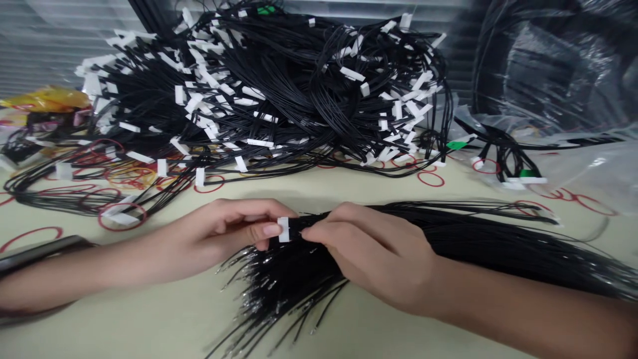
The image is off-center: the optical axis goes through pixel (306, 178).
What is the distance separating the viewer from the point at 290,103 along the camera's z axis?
8.23 inches

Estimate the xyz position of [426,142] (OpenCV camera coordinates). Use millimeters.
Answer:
(222, -89, 291)

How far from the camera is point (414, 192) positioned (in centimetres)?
20.8

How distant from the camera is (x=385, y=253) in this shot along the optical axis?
78 millimetres

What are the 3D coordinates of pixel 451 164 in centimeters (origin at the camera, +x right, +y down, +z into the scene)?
(23.8, -3.1, 25.7)

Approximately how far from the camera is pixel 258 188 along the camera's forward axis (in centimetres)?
19.8

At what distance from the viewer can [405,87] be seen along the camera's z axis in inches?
8.65

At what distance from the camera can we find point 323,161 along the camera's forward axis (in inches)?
8.91

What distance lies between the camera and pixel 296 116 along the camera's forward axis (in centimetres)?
21.3

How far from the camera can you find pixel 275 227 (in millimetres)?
123

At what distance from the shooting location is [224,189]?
19.7 cm

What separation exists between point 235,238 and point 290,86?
0.239 meters

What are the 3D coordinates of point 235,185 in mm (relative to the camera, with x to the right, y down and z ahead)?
(-92, 12, 203)

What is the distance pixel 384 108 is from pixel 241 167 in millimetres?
230
